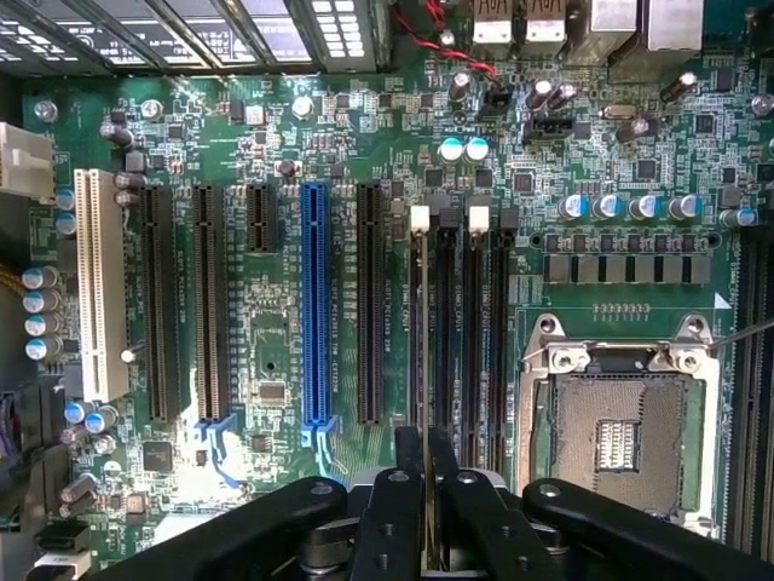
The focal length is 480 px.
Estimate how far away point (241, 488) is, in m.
0.19
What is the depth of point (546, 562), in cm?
7.4
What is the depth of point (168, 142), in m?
0.18
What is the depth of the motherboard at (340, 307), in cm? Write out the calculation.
Actual span ≈ 27.2 cm
Opposite edges: (28, 322), (738, 288)
Apparent span = √((738 - 28)² + (322 - 288)²) = 711 px
Depth = focal length · actual span / apparent span = 480 · 27.2 / 711 = 18.4 cm
